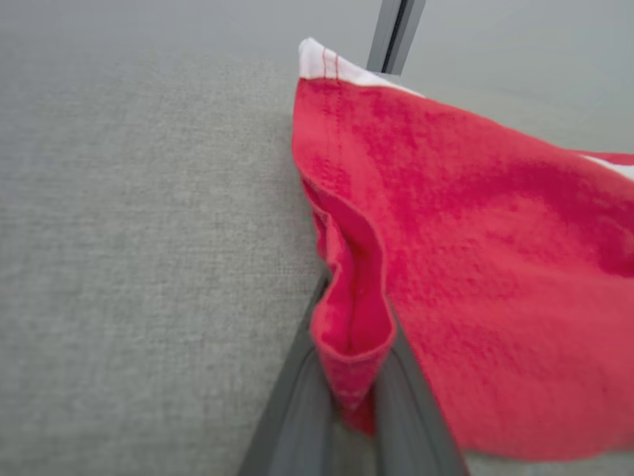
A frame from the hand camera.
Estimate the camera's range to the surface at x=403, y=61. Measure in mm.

570 millimetres

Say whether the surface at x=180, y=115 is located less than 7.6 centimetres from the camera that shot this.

no

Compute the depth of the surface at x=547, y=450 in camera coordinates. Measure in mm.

70 millimetres

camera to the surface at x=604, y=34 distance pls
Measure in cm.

53.4 centimetres

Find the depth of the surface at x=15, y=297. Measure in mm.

94 millimetres

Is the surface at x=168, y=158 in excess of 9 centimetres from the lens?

yes

